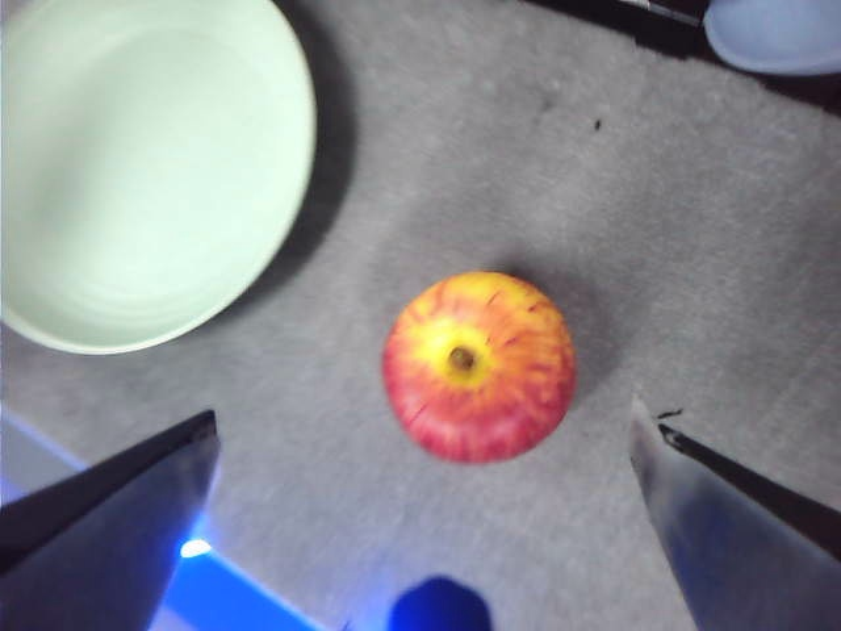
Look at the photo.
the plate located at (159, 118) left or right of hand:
Left.
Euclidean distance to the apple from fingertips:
7.6 cm.
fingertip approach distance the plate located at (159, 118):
21.3 cm.
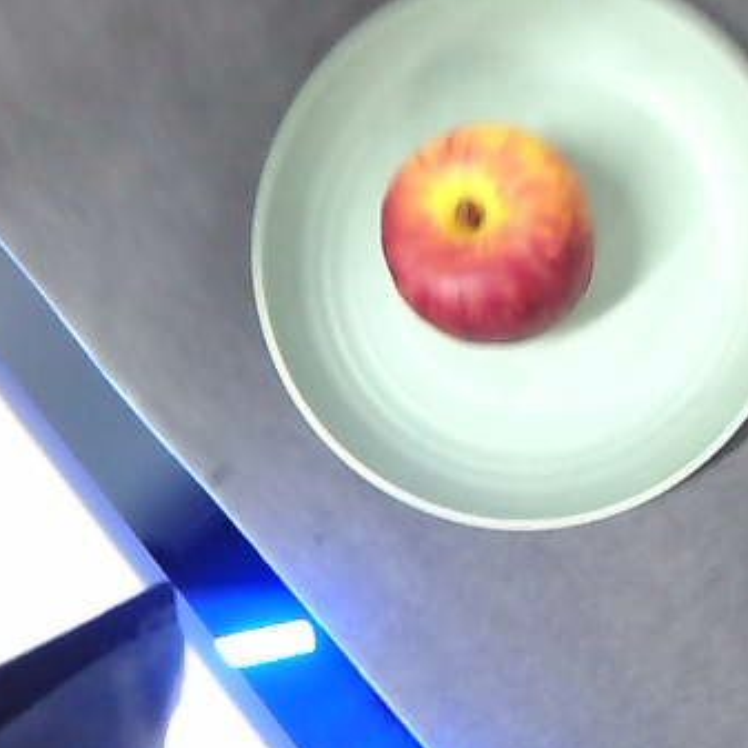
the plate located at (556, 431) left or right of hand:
Right.
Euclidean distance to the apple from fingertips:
20.1 cm.
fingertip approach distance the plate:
23.3 cm.
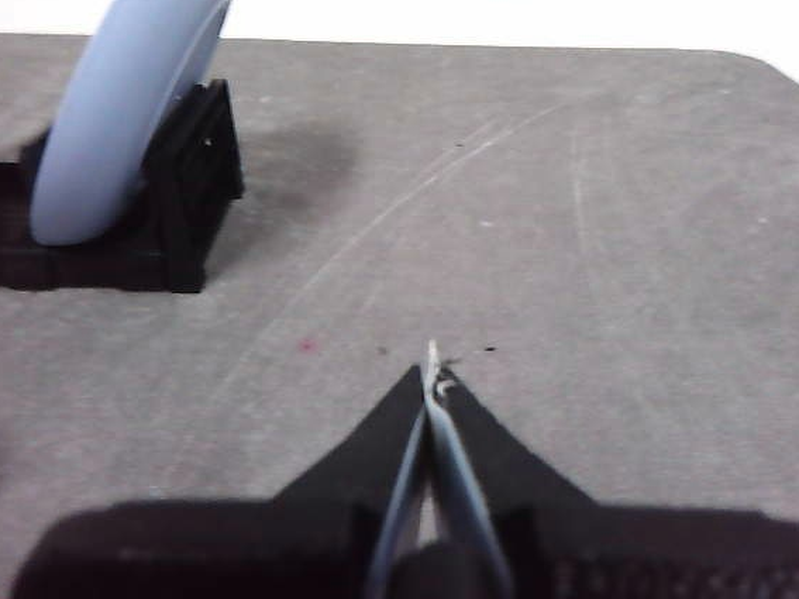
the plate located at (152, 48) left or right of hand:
Left.
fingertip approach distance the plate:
15.8 cm.
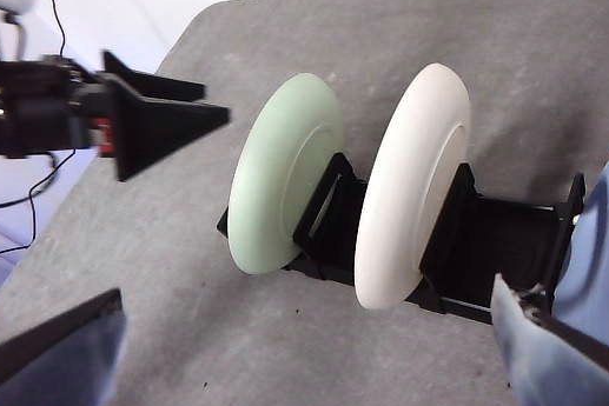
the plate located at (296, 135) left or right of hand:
Left.
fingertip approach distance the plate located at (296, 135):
31.7 cm.
